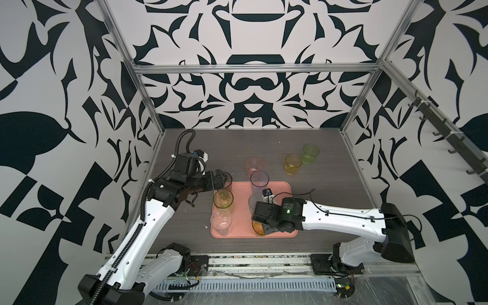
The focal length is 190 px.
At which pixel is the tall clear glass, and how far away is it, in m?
(221, 222), 0.848 m
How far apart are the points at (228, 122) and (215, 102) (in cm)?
16.7
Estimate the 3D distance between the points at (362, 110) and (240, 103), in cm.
70.9
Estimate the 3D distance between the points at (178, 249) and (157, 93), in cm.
81.6
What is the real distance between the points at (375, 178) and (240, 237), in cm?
74.6
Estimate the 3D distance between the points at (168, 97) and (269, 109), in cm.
59.3
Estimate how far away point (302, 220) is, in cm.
48.7
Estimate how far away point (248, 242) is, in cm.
81.9
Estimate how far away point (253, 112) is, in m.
1.20
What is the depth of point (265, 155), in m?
1.10
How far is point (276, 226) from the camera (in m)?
0.57
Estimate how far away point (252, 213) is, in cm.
57.2
